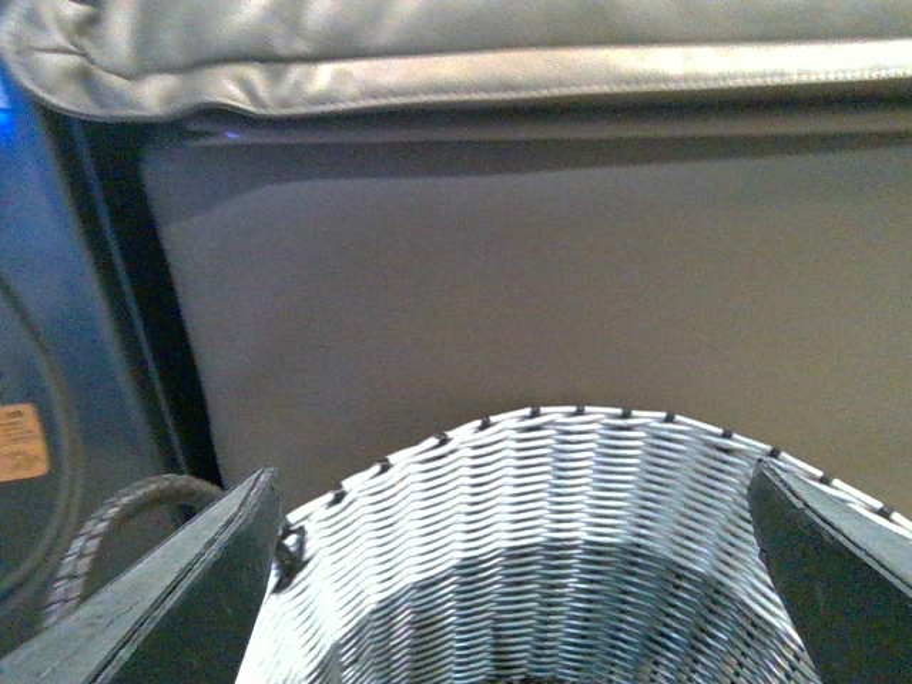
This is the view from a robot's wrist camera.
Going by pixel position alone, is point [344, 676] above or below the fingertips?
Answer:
below
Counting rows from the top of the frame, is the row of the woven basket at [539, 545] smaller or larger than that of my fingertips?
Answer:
larger
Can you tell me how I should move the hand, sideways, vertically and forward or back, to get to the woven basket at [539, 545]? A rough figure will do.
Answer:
right: 6 cm / down: 28 cm / forward: 23 cm
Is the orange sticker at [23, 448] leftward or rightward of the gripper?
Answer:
left
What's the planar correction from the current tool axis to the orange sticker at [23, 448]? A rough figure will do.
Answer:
left: 30 cm / down: 17 cm
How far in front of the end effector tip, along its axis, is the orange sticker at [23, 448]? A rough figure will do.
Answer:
approximately 21 cm
